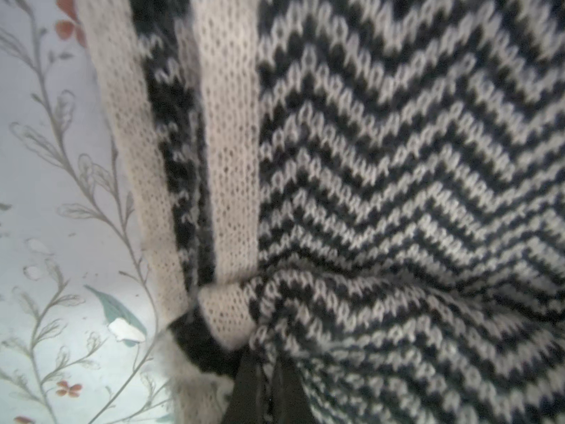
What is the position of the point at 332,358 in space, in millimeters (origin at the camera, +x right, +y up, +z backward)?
(16, -44, -77)

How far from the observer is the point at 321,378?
7.9cm

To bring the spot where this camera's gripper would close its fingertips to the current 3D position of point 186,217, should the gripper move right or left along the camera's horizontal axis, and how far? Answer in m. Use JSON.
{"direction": "left", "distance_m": 0.029}

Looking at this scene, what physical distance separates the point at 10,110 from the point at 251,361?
0.338ft

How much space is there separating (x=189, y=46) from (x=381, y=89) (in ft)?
0.165

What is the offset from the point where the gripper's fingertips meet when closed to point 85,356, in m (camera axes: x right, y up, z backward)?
(-0.086, -0.012, -0.010)

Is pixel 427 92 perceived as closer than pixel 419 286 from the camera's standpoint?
Yes

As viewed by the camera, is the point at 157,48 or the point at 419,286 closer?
the point at 157,48

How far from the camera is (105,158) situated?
0.076 m

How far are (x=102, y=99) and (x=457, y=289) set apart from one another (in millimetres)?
129

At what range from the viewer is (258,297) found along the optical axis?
7.7 cm

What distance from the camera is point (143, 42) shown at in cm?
6.0

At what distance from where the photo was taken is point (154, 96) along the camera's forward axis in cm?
6.5

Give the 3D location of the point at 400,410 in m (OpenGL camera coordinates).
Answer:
(0.037, -0.058, -0.076)

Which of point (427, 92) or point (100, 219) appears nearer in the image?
point (427, 92)

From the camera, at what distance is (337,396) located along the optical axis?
7.9 centimetres

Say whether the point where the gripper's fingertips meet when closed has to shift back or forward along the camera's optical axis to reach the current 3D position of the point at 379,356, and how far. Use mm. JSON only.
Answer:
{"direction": "back", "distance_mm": 19}

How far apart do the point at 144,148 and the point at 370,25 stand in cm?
6.8

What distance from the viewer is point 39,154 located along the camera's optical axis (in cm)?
7.3

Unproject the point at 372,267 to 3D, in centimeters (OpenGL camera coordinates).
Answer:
(3.0, -1.8, -8.2)

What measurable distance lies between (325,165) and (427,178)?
0.030m

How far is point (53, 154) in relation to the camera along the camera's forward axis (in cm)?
7.4

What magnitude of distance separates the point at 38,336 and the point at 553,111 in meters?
0.196

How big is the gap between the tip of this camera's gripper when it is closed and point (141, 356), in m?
0.064

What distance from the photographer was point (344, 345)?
0.247ft
